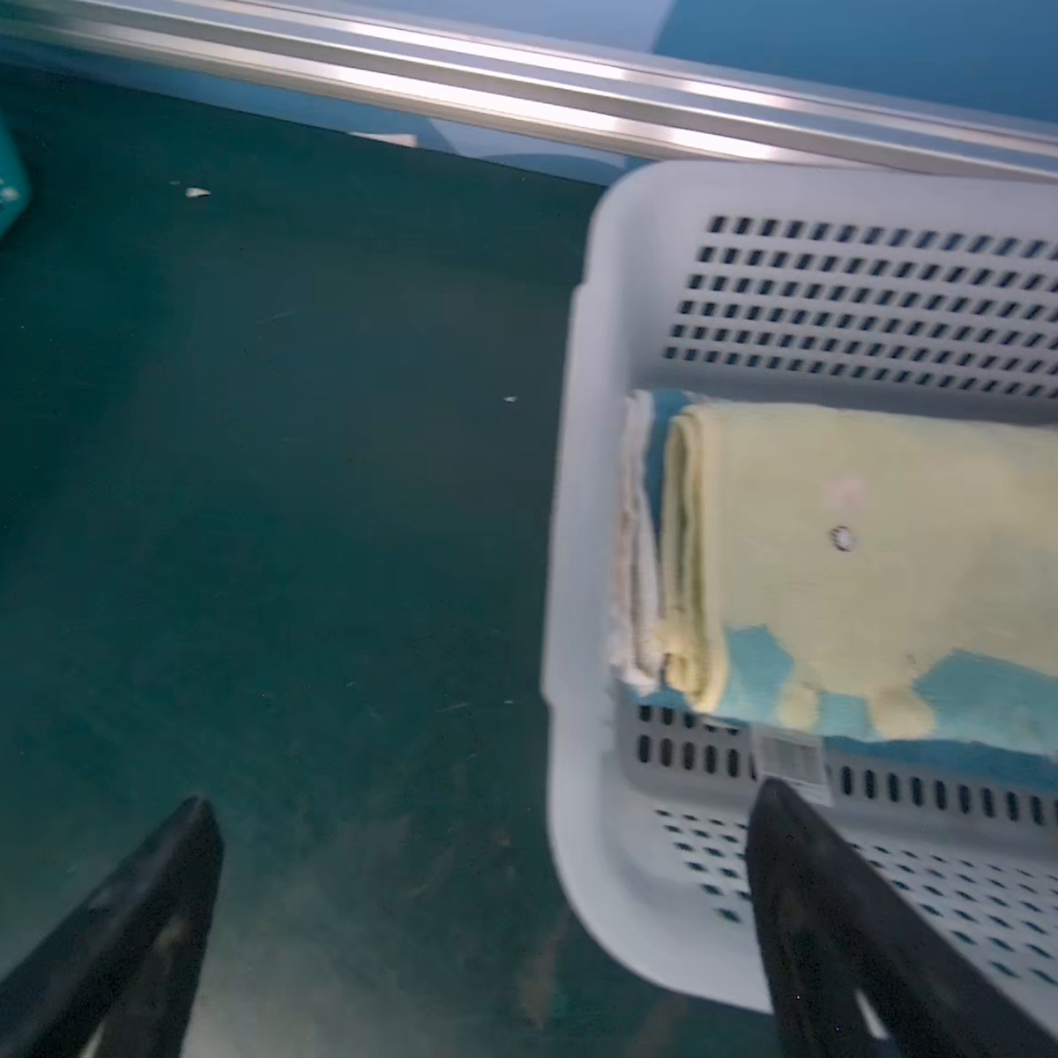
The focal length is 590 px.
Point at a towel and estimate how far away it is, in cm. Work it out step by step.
Position in the image: (1022, 589)
Opposite edges: (965, 741), (1013, 426)
Apparent span = √((1013 − 965)² + (741 − 426)²) = 319 px
Actual span ≈ 11.9 cm
Depth = focal length × actual span / apparent span = 590 × 11.9 / 319 = 22.0 cm
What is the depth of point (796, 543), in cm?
23.8
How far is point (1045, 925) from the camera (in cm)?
18.9
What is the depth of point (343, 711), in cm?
27.5
